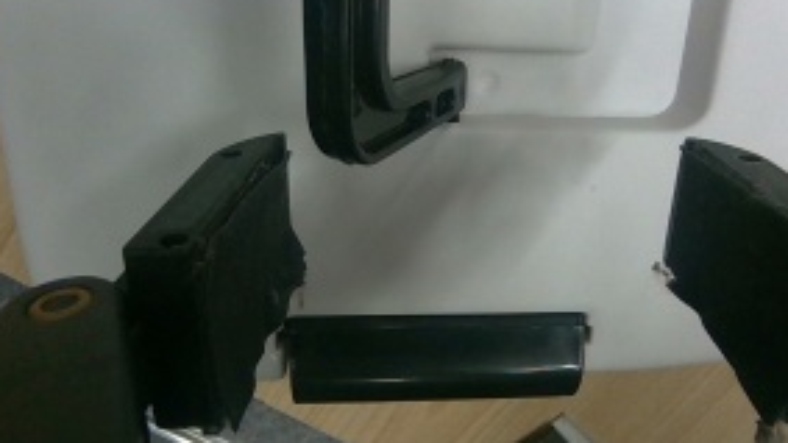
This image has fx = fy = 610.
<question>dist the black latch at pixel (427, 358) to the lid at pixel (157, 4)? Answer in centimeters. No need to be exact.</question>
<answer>~10 cm</answer>
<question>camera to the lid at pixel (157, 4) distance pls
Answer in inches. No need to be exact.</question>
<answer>I'd estimate 5 in.</answer>
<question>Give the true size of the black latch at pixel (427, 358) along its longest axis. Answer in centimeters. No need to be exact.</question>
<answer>It measures roughly 7 cm.</answer>
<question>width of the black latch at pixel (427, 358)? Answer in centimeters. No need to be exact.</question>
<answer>About 2 cm, judging by the image.</answer>
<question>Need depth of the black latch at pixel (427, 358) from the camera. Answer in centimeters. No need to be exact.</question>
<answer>Roughly 14 cm from the viewpoint.</answer>
